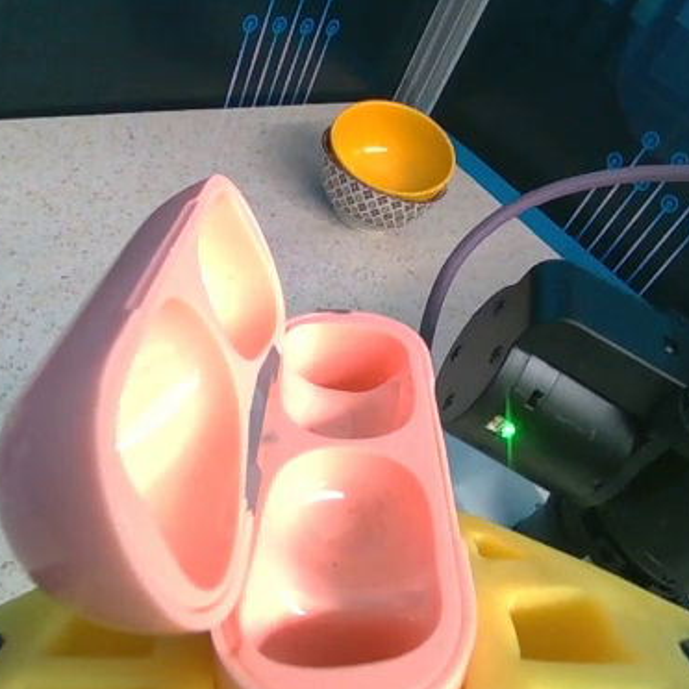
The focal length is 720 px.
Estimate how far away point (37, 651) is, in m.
0.062
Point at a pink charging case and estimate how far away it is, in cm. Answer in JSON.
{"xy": [223, 469], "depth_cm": 6.5}
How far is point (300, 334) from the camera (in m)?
0.094
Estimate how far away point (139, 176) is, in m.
0.592
